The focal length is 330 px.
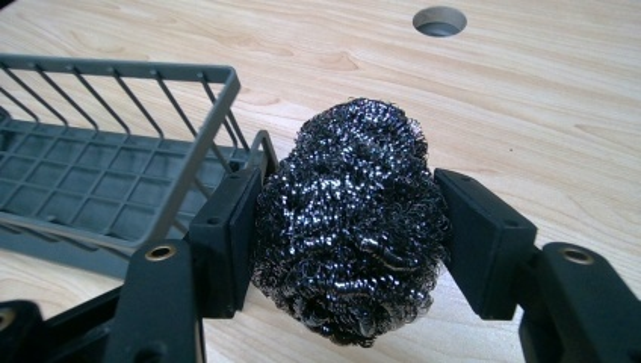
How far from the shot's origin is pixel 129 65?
6.48 inches

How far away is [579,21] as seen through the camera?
0.282 metres

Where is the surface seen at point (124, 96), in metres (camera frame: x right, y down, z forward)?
(-0.186, -0.083, 0.313)

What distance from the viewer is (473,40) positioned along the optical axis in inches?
11.33

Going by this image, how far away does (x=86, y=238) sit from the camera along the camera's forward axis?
0.134m

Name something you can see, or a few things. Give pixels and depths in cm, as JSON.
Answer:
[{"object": "steel wool scourer", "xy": [351, 220], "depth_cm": 7.4}]

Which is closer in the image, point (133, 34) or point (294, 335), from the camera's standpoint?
point (294, 335)

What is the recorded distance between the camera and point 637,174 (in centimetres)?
20.7

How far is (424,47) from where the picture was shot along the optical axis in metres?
0.291

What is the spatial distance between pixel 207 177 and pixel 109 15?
13.26 inches

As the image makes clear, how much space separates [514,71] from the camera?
0.263m

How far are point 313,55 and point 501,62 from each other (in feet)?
0.528

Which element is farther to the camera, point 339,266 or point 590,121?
point 590,121

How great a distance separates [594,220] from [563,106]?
0.299 feet

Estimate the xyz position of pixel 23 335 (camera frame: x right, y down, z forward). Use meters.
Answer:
(-0.050, 0.026, 0.055)

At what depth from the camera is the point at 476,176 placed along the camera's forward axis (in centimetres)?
22.1

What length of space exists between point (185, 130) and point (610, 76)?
13.33 inches

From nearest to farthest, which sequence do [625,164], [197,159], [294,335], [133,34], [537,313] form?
[537,313], [197,159], [294,335], [625,164], [133,34]
